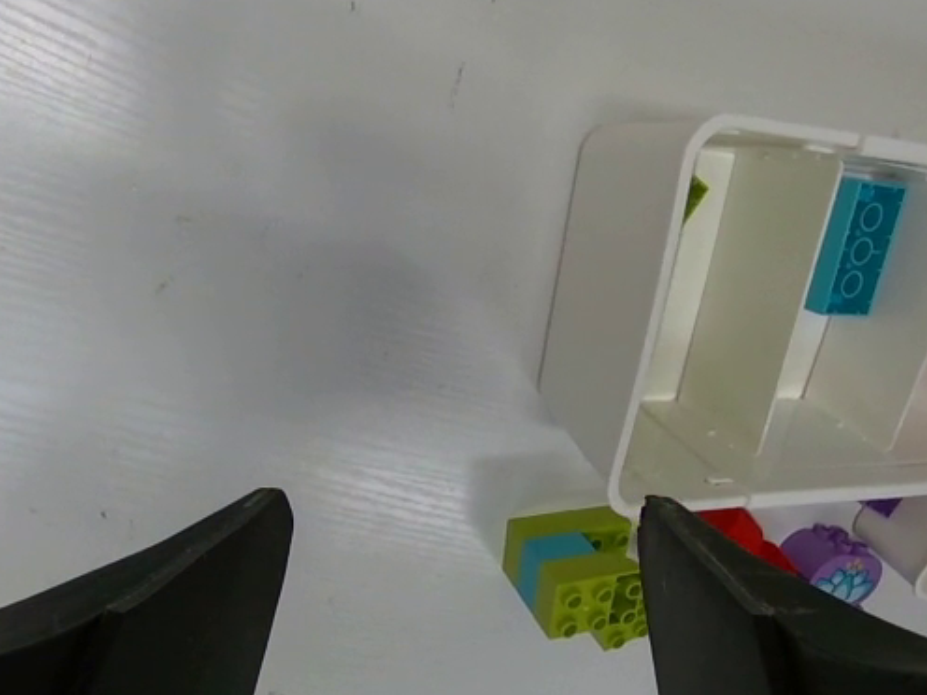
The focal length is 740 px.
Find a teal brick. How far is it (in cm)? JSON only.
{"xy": [858, 243], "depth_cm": 35.0}
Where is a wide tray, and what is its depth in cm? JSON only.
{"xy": [598, 309], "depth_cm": 28.2}
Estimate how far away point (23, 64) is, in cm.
22.8
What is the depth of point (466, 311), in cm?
31.8
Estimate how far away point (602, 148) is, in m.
0.282
